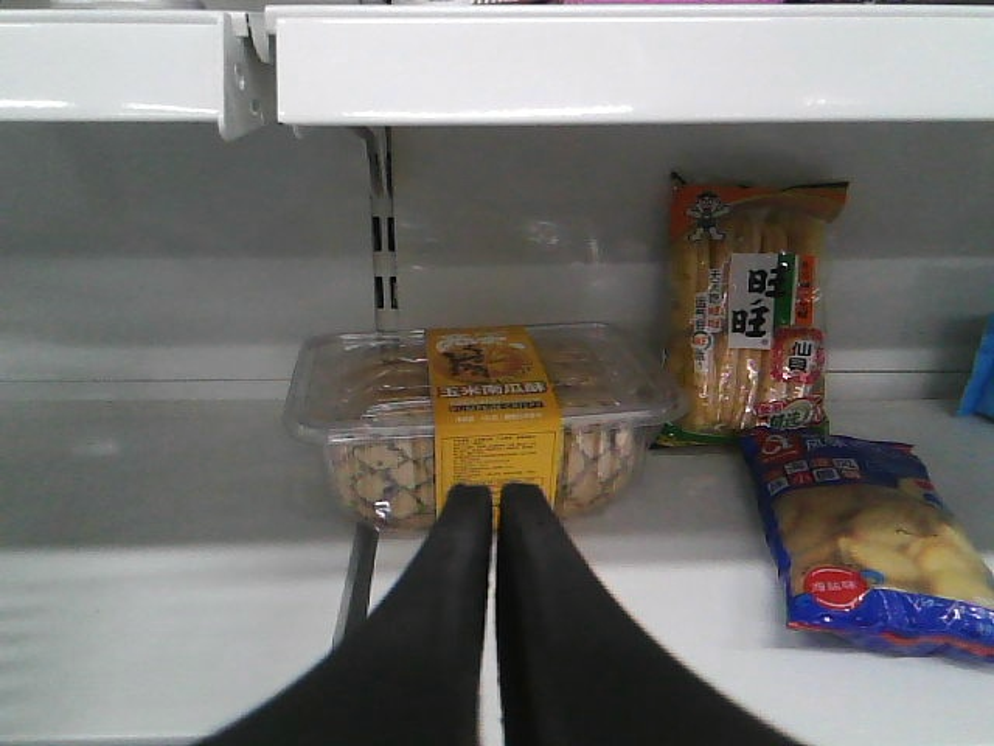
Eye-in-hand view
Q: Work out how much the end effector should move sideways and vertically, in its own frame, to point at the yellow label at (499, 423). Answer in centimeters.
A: Shift 0.5 cm to the right and 12.3 cm down.
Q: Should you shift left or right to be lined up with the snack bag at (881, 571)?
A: Going by the photo, right.
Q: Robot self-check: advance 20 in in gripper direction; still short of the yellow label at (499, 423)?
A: nope
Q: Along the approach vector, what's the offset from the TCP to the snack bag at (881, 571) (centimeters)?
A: 22.1 cm along the approach axis.
